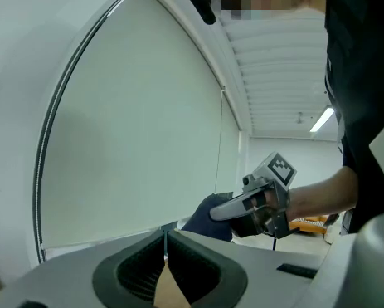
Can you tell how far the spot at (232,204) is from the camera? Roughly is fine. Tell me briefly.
20 cm, roughly.
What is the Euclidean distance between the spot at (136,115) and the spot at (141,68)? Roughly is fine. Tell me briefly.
My estimate is 29 cm.
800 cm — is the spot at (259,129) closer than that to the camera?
Yes
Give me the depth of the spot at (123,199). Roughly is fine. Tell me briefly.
Approximately 50 cm.
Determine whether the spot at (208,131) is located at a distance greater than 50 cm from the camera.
Yes
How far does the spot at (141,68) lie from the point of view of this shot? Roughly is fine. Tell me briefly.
It's about 60 cm away.
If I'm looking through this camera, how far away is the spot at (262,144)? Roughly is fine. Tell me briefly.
Estimated at 354 cm.
